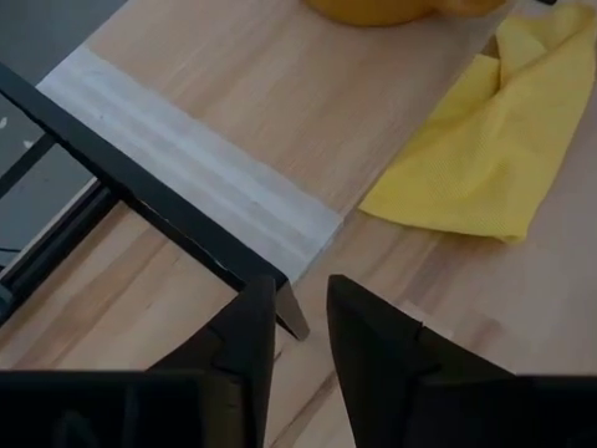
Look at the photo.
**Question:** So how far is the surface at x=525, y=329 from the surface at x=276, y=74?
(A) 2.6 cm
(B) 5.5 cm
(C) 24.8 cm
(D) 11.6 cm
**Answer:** (C) 24.8 cm

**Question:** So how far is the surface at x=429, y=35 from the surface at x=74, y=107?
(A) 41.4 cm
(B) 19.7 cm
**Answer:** (B) 19.7 cm

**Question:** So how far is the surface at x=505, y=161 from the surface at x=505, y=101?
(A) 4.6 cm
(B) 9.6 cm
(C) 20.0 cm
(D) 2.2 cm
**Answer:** (A) 4.6 cm

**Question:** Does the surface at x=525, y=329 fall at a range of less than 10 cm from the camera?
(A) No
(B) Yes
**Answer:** (A) No

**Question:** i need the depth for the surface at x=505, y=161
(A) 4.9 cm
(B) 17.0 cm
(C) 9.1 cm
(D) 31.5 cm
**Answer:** (D) 31.5 cm

